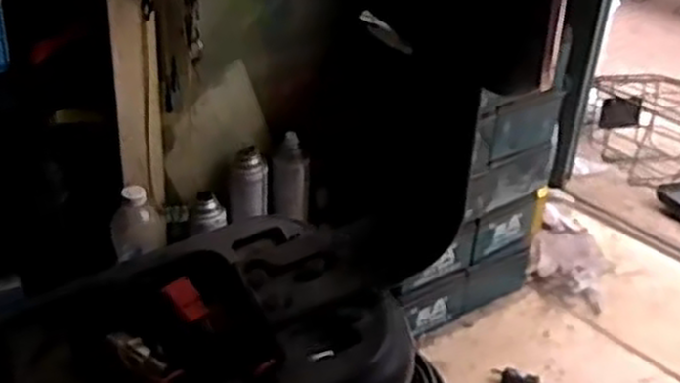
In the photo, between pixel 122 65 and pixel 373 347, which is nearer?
pixel 373 347

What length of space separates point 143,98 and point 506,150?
557mm

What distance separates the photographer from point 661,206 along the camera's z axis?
168.9 centimetres

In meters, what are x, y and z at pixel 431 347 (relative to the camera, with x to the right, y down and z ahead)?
(0.139, 0.245, 1.297)

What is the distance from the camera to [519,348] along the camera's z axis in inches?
51.46

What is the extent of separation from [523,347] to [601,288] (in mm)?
219

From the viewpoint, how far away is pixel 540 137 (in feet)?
4.235

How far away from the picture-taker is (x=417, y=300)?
1262mm

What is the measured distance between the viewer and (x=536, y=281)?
56.32 inches

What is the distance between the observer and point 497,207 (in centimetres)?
128.4

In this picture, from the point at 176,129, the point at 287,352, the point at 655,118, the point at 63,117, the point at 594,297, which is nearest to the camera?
the point at 287,352

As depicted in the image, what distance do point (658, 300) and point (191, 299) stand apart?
116.0 centimetres

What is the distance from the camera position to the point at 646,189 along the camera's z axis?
1785 mm

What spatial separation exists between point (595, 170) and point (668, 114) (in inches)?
11.26

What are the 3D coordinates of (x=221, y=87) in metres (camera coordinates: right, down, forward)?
(-0.171, -0.148, 1.089)

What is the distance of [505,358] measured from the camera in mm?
1285

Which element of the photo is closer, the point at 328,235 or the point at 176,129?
the point at 328,235

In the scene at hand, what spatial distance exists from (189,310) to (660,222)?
4.635 feet

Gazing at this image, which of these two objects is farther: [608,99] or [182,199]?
[608,99]

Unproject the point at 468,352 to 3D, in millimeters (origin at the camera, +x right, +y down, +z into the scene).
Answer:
(196, 250, 1291)

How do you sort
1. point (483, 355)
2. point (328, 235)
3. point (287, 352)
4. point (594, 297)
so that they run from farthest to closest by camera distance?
point (594, 297) > point (483, 355) > point (328, 235) > point (287, 352)

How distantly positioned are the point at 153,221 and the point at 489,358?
1.889 feet

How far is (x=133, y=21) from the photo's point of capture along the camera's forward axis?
0.955 metres
